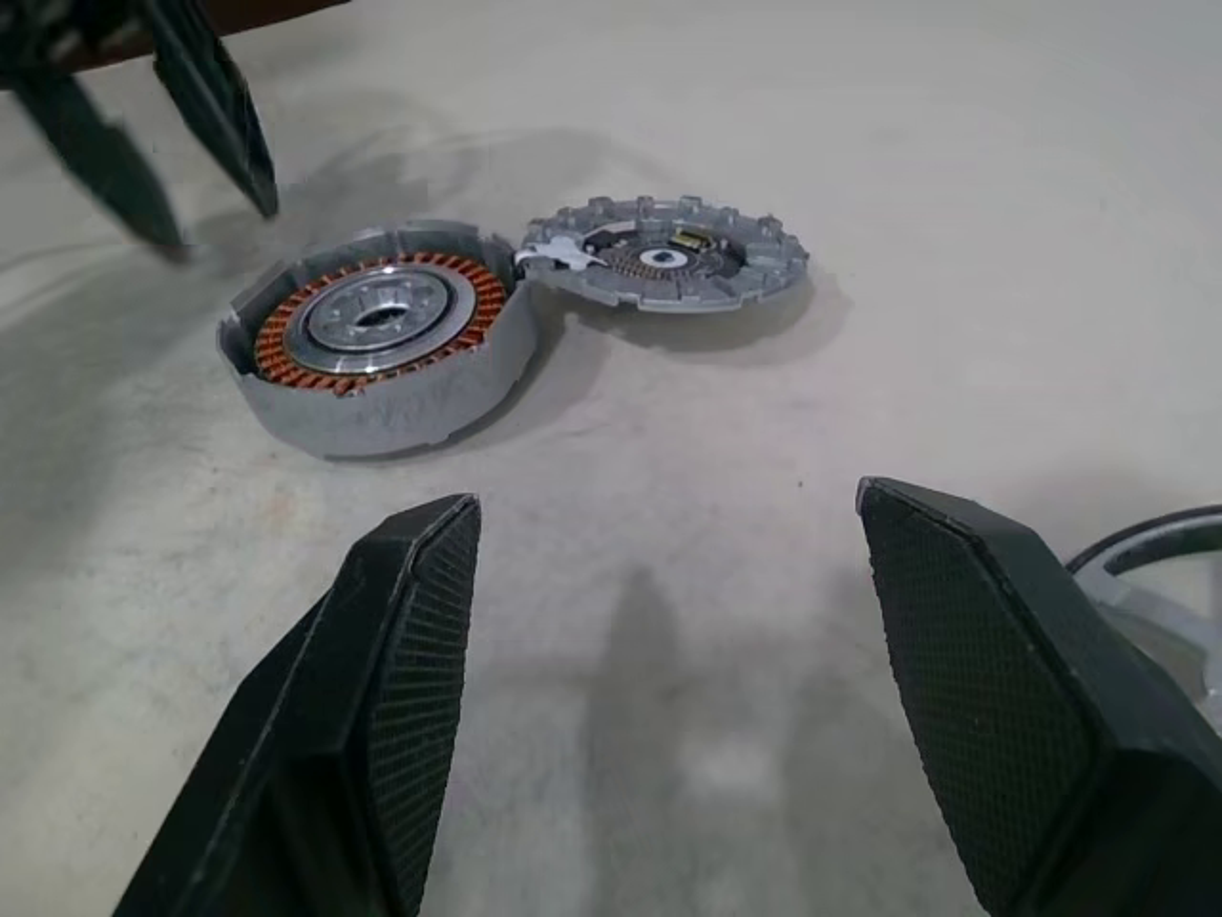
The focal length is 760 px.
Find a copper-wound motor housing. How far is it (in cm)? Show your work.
Pixel: (375, 344)
Opposite edges: (243, 392), (530, 293)
Size in the image = sqrt((530 - 243)^2 + (392 - 293)^2) = 304 px
Physical size: about 6.8 cm
Distance = focal length * physical size / size in the image = 760 * 6.8 / 304 = 17.0 cm
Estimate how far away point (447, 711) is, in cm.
9.1
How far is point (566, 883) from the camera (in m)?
0.10
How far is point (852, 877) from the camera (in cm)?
9.2
